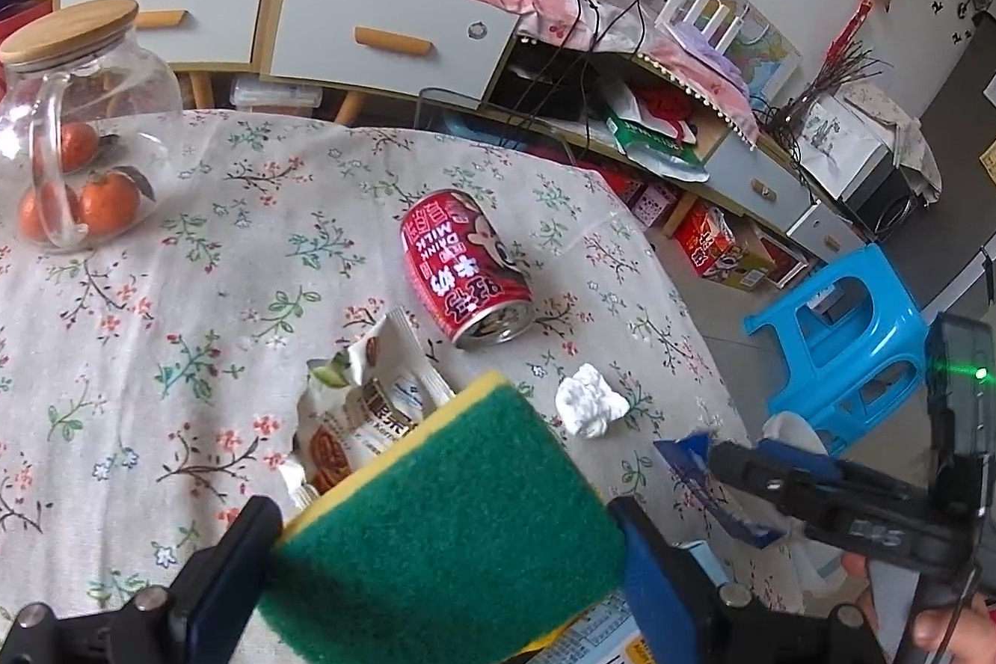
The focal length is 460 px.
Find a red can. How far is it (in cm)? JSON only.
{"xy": [466, 277], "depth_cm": 22.4}
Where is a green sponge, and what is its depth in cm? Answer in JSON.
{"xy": [471, 540], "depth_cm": 9.3}
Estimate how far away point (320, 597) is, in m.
0.092
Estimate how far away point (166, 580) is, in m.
0.144
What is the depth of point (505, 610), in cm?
9.3
